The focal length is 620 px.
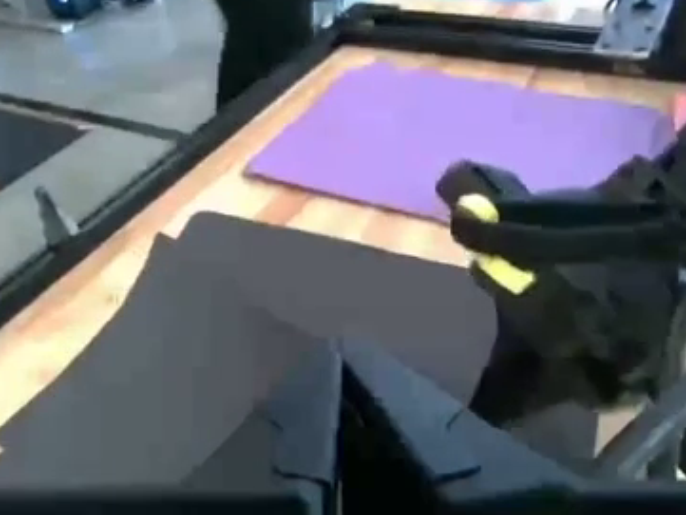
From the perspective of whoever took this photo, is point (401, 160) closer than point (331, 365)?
No

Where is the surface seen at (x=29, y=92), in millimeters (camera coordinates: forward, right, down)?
(2842, -1516, -800)

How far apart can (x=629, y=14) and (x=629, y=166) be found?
1.715 ft

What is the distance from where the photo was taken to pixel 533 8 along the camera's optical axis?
0.770m

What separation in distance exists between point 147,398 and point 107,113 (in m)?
2.507

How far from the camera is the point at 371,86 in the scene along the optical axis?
2.184 ft

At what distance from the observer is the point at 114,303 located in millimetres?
435

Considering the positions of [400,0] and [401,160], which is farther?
[400,0]

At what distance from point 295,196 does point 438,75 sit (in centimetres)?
25.7

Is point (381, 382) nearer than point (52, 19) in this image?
Yes

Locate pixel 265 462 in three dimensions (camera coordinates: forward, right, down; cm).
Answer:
(6.2, -0.8, 2.1)

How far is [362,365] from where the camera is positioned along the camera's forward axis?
9.1 cm

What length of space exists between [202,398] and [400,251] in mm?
179

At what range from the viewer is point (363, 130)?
0.594m

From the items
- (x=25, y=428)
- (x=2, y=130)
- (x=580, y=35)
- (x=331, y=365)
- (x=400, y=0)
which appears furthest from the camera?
(x=2, y=130)

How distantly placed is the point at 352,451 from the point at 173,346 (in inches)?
13.01

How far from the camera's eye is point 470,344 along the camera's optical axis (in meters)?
0.386

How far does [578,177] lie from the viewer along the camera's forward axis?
0.507 meters

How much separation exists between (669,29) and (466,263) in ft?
1.137

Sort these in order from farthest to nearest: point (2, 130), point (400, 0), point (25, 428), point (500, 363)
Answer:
1. point (2, 130)
2. point (400, 0)
3. point (25, 428)
4. point (500, 363)

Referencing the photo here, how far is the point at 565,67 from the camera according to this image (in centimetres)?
66.2

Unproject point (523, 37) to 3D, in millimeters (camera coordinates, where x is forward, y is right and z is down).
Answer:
(704, 200, -246)

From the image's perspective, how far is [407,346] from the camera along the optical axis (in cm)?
38.7
